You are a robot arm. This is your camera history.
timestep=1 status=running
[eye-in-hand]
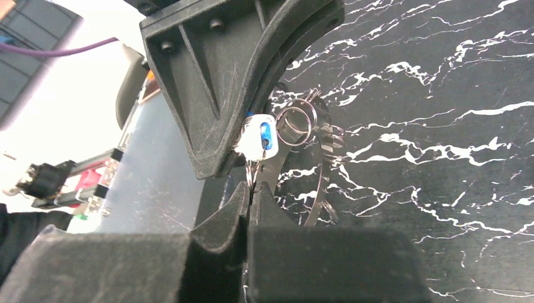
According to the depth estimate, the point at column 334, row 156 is 34.9 cm from the camera.
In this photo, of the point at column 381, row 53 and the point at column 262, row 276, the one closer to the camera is the point at column 262, row 276.
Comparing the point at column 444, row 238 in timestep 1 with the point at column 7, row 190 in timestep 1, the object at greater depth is the point at column 7, row 190 in timestep 1.
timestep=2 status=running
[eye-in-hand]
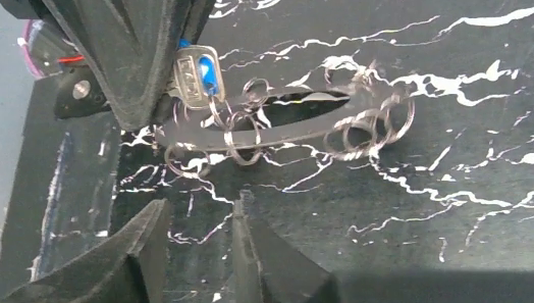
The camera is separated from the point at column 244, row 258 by 9.4 cm.
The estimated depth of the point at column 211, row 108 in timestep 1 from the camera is 14.6 cm.
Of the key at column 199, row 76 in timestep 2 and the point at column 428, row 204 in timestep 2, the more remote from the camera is the point at column 428, row 204 in timestep 2.
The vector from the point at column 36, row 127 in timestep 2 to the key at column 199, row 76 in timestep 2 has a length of 31.6 cm.
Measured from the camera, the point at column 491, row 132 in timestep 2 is 26.3 cm away.
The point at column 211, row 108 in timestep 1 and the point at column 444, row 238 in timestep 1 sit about 23.2 cm from each other.
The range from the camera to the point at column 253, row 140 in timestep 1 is 14.6 cm.
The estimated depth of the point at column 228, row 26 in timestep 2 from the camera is 36.8 cm.
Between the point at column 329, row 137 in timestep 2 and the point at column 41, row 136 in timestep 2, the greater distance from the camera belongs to the point at column 41, row 136 in timestep 2.
